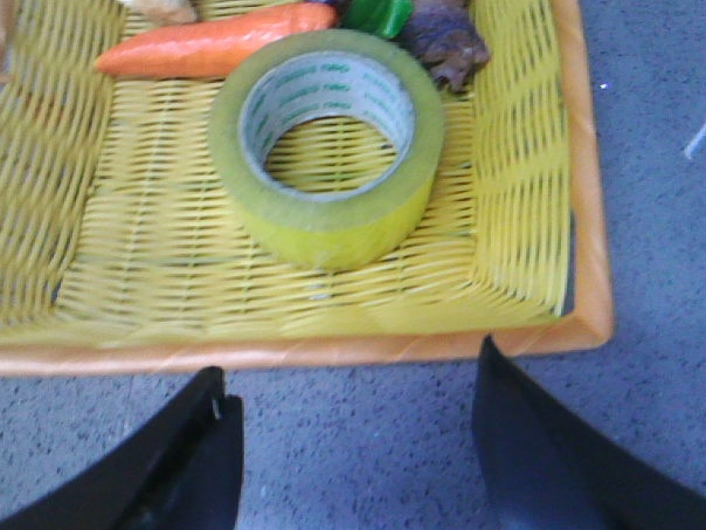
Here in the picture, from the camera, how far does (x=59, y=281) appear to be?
28.9 centimetres

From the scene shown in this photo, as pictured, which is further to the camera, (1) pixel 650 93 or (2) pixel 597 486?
(1) pixel 650 93

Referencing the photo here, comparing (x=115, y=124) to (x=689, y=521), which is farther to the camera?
(x=115, y=124)

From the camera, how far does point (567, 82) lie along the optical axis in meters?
0.256

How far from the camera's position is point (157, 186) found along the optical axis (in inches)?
12.30

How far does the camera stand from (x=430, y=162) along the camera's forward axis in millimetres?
259

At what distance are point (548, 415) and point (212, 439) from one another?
0.053 meters

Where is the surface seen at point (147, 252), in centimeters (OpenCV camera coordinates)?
(-10.6, -0.7, 29.7)

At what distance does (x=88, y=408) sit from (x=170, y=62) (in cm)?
18.9

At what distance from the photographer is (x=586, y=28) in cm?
35.4

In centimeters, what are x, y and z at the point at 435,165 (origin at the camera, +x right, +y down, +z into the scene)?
(3.7, -4.5, 25.9)

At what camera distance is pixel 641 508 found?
0.217 feet

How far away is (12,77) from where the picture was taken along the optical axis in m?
0.294

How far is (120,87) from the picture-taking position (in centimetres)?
34.0

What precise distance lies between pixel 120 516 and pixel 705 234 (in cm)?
31.6

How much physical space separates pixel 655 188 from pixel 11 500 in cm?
35.5

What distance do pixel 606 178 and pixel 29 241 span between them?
0.299 m

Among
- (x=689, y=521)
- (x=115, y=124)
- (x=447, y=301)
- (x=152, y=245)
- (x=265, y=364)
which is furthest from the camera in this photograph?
(x=115, y=124)

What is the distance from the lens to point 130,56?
322 millimetres

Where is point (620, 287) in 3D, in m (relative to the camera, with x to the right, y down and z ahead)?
(0.133, 0.011, 0.293)

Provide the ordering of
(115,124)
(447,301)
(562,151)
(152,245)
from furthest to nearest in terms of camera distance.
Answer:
(115,124), (152,245), (447,301), (562,151)

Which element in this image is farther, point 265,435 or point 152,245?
point 152,245

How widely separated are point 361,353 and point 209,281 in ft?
0.341
